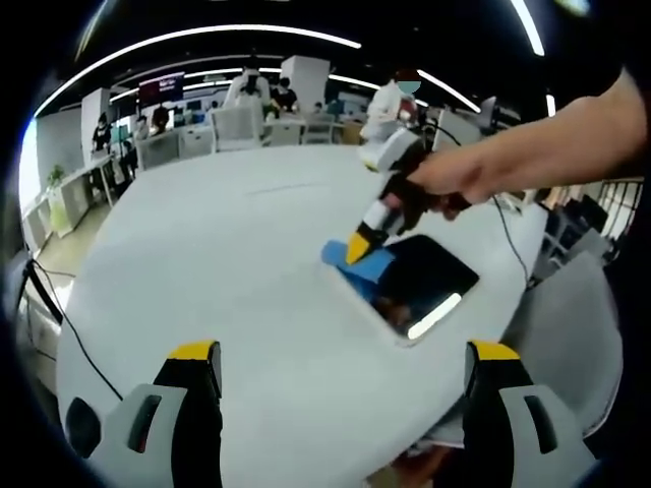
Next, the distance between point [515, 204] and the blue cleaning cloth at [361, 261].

Approx. 104.8cm.

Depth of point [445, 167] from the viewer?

Approx. 19.7cm.

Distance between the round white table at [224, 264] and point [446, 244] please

Approx. 43.1cm.

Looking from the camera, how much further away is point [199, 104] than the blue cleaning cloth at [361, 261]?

Approx. 303.3cm.

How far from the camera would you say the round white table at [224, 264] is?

Approx. 30.4cm.

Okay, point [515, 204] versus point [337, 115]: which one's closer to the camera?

Point [515, 204].

